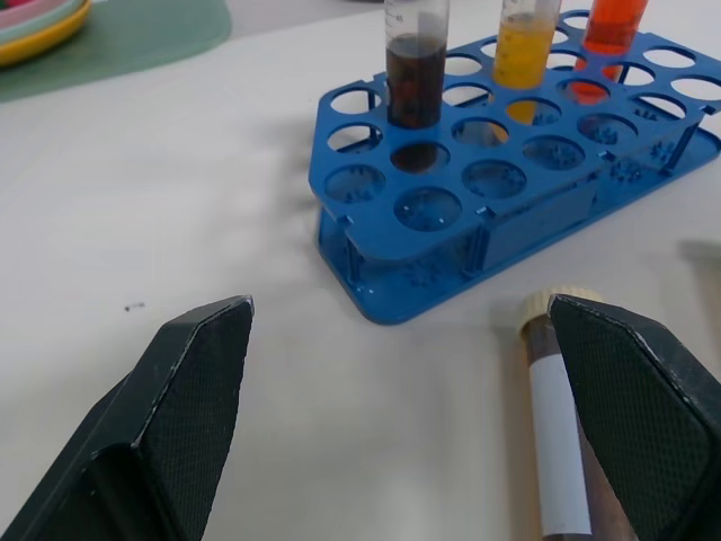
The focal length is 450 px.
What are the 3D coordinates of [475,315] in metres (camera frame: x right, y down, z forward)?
(0.053, 0.020, 0.206)

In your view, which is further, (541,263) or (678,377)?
(541,263)

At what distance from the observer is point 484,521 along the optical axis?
147 mm

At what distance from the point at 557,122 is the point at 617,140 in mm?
29

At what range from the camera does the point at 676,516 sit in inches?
2.43

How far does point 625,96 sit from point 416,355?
172mm

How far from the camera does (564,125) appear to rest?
212 millimetres

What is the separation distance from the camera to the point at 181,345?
7.0cm

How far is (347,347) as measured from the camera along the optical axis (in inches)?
7.78

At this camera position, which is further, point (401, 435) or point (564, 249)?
point (564, 249)

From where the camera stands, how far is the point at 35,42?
15.87 inches

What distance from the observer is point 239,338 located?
3.68 inches

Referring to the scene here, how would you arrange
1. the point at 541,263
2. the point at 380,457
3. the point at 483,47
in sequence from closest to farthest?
the point at 380,457
the point at 541,263
the point at 483,47

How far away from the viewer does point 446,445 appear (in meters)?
0.17

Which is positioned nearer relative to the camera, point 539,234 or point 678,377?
point 678,377

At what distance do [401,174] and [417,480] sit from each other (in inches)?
4.84

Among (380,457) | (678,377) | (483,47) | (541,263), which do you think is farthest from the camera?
(483,47)

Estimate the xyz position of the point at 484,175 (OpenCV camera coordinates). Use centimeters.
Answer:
(5.6, -4.3, 20.0)

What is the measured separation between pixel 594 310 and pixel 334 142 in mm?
184

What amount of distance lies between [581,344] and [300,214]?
0.19 m

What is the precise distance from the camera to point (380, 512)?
0.15 meters

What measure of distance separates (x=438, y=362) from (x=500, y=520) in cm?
6.3

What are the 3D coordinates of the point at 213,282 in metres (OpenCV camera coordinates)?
(-0.074, 0.006, 0.226)
